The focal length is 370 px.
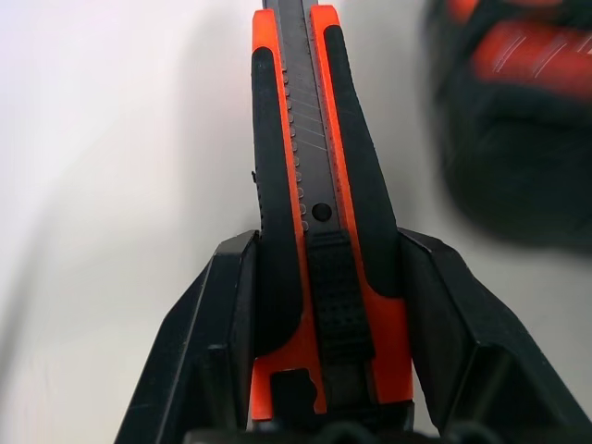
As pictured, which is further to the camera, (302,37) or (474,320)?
(302,37)

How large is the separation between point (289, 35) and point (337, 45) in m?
0.02

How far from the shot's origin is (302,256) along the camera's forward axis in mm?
88

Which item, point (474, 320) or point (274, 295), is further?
point (274, 295)

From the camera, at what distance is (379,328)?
82mm

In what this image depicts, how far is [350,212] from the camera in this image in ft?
0.30

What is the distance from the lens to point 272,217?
0.09 meters

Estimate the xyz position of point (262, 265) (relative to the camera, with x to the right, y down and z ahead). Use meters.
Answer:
(-0.008, 0.010, 0.087)

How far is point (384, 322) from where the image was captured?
0.08m

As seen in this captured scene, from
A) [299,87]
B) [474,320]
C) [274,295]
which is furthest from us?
[299,87]

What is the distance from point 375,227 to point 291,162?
0.03 m

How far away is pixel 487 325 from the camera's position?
0.06 metres

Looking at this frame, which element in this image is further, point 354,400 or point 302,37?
point 302,37

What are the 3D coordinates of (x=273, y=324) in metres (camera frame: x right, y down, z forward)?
(-0.005, 0.023, 0.082)

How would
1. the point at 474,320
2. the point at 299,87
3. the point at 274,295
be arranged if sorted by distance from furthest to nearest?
the point at 299,87 > the point at 274,295 > the point at 474,320

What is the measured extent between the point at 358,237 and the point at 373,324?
21 mm

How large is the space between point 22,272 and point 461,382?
0.13 metres

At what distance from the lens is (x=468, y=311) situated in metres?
0.06

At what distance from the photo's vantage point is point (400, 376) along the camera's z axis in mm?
79

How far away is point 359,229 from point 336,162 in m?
0.02

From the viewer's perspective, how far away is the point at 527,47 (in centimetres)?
12.0

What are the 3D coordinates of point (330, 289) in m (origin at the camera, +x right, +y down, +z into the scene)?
(0.008, 0.015, 0.084)
